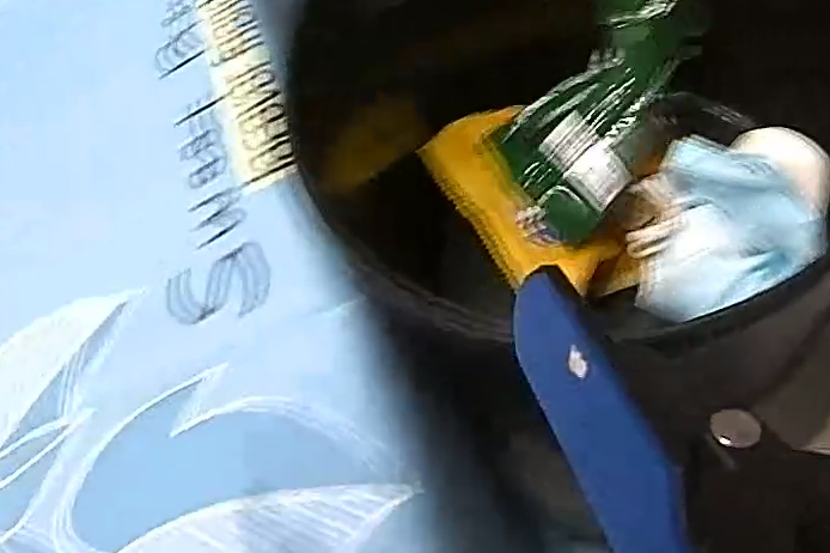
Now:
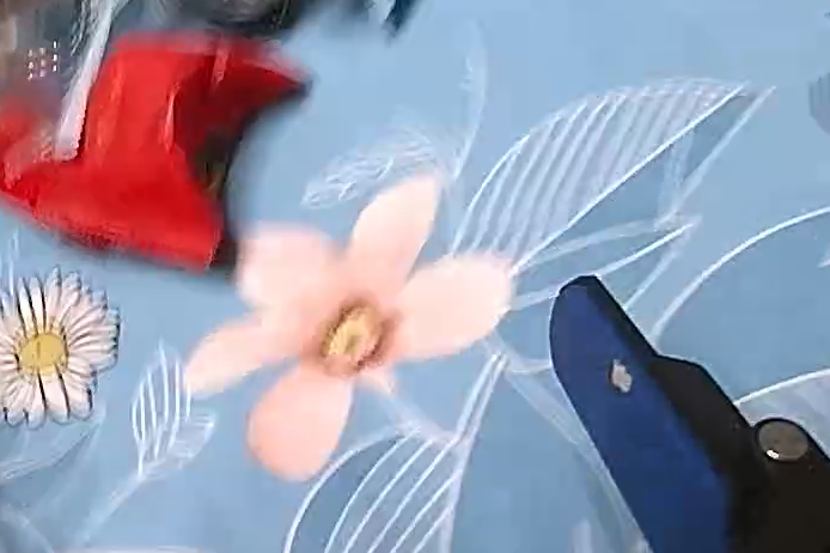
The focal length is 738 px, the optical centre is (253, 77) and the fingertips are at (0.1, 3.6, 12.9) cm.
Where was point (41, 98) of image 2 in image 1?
out of view
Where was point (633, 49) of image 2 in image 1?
[47, 284]
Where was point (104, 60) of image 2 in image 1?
out of view
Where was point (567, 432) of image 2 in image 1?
out of view
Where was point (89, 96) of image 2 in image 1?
out of view
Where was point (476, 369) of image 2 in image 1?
out of view
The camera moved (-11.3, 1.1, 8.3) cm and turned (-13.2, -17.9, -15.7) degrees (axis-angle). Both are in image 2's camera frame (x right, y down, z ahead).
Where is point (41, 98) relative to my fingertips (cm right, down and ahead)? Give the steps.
Match in image 1: out of view, so can't triangulate
Depth ≈ 28.5 cm
Right of the camera ≈ -8.5 cm
Down from the camera ≈ 0.8 cm
Offset = (right, down, depth) - fingertips = (-8.5, 0.8, 28.5) - (0.1, 3.6, 12.9) = (-8.6, -2.8, 15.6) cm
Between the fingers? no
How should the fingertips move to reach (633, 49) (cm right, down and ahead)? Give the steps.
Match in image 1: (47, 284)
Lens distortion: too large to triangulate
Depth ≈ 19.7 cm
Right of the camera ≈ 11.2 cm
Down from the camera ≈ -0.8 cm
Offset = (right, down, depth) - fingertips = (11.2, -0.8, 19.7) - (0.1, 3.6, 12.9) = (11.1, -4.4, 6.8) cm
Between the fingers? no
